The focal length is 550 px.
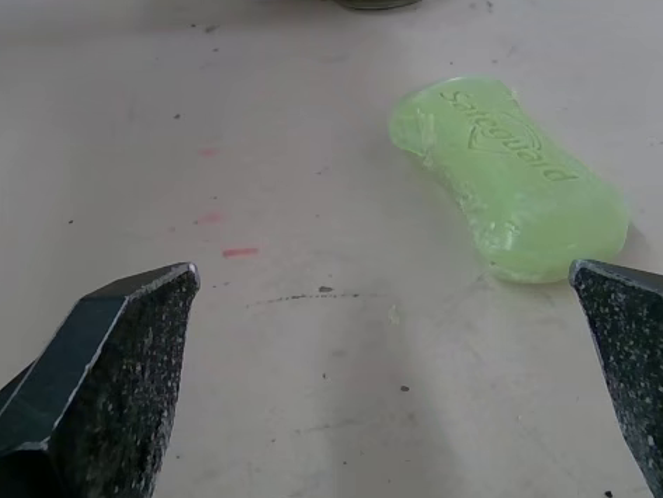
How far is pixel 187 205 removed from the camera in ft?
0.626

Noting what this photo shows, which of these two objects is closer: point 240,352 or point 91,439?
point 91,439

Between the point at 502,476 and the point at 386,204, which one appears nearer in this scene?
the point at 502,476

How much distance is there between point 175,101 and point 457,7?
0.160 meters

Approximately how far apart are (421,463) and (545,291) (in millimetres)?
66

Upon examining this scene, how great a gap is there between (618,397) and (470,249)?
0.090 metres

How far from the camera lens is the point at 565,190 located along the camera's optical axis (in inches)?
6.51

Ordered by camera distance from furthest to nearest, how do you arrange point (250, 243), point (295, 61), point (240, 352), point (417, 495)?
point (295, 61) → point (250, 243) → point (240, 352) → point (417, 495)

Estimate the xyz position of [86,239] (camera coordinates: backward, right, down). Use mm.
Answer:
(-181, -81, -3)

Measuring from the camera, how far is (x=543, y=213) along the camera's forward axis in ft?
0.529

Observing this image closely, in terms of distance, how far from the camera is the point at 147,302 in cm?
8.0

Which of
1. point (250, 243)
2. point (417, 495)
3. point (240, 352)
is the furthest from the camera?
point (250, 243)

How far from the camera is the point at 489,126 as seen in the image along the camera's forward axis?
0.610 ft

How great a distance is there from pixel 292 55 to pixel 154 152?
0.088 metres

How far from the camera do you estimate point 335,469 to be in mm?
129

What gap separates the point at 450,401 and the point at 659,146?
0.462 ft

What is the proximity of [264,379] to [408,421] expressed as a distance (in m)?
0.039

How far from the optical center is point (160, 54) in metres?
0.261

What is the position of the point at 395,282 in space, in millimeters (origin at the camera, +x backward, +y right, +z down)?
(-167, 19, 10)

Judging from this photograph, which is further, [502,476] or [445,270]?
[445,270]

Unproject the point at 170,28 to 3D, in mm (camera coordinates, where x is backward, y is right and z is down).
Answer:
(-278, -82, -112)

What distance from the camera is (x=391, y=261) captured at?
0.172 metres

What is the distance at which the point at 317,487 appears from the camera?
12.6 centimetres
